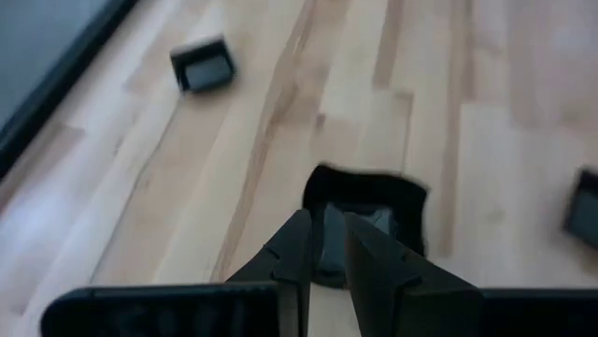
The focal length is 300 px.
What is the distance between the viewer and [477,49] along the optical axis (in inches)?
12.57

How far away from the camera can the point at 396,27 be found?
341 mm

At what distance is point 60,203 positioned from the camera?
0.269 metres

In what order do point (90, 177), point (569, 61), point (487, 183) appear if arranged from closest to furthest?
point (487, 183)
point (90, 177)
point (569, 61)

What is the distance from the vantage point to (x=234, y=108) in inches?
11.99

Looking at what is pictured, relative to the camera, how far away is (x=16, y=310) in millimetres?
231

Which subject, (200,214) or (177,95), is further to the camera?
(177,95)

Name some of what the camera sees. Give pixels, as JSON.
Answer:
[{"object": "wavy-edged square dish", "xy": [363, 211]}]

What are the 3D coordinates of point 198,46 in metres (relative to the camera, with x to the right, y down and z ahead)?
(-0.111, -0.134, 0.324)

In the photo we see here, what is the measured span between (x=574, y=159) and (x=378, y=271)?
0.942ft

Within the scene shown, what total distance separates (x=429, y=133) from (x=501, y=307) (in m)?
0.263

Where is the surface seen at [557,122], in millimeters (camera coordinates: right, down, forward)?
(234, -45, 273)

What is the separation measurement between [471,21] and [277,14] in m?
0.222

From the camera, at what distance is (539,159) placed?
0.847ft

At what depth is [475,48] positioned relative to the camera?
320mm

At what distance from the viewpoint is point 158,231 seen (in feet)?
0.827

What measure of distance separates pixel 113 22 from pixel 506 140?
455mm

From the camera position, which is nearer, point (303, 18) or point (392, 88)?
point (392, 88)
